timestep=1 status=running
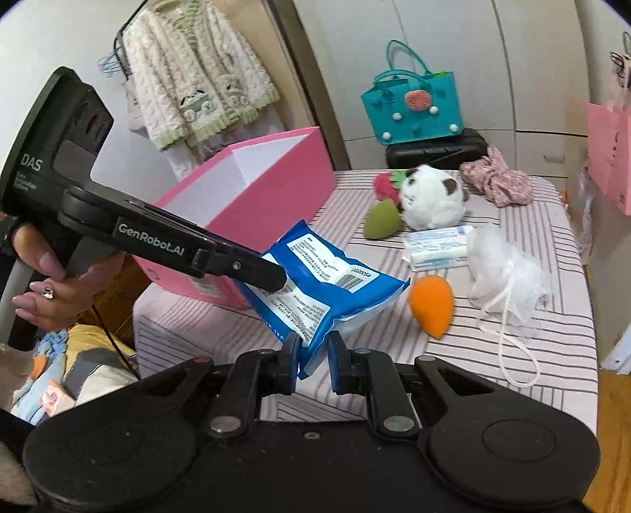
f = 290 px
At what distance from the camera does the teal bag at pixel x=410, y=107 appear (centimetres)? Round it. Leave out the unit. 75
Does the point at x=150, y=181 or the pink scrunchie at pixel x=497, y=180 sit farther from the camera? point at x=150, y=181
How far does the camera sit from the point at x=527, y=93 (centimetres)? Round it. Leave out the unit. 67
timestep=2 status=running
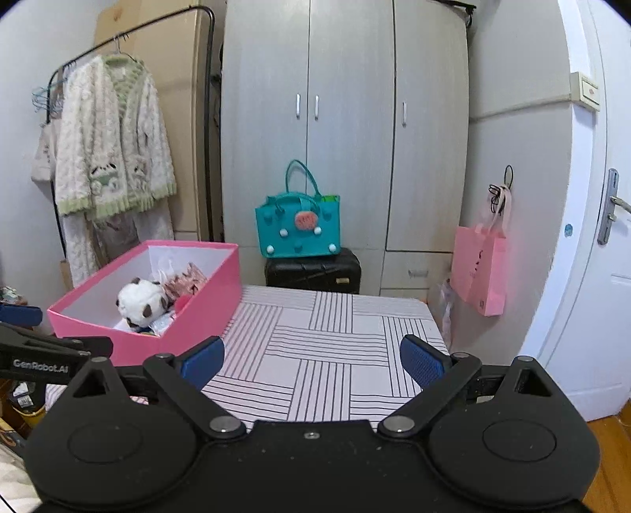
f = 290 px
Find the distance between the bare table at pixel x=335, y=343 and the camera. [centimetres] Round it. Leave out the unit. 45
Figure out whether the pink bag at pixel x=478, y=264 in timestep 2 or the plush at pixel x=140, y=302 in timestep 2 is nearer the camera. plush
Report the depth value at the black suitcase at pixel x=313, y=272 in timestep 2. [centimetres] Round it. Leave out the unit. 106
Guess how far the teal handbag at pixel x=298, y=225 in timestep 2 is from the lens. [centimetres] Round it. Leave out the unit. 101
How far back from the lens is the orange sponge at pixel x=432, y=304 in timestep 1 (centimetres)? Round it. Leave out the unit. 22
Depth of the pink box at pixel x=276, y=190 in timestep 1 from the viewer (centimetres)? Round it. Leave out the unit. 35
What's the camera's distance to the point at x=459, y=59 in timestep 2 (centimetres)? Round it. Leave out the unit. 90
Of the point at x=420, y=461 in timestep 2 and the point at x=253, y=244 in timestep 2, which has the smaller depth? point at x=420, y=461 in timestep 2
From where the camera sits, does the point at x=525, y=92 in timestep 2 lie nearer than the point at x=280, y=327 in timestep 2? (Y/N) N
